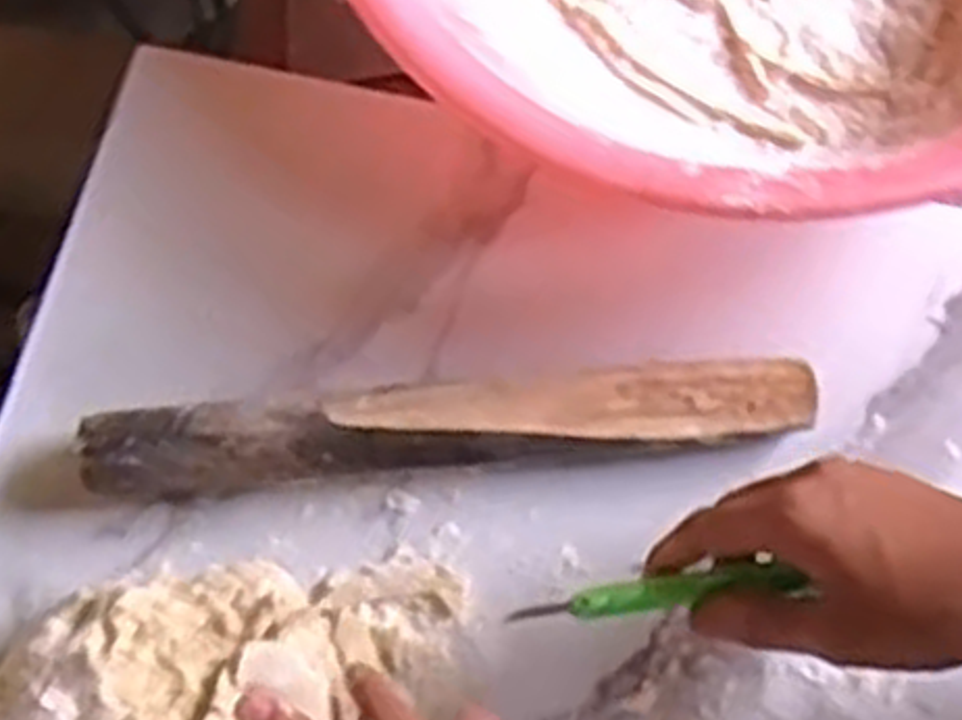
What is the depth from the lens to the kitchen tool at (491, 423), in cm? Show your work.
Edge pixels: (80, 461), (818, 399)
Actual size across the line of sight ≈ 31.3 cm
Apparent size = √((818 − 80)² + (461 − 399)²) = 741 px
Focal length ≈ 1490 px
Depth = focal length × actual size ÷ apparent size = 1490 × 31.3 ÷ 741 = 62.9 cm
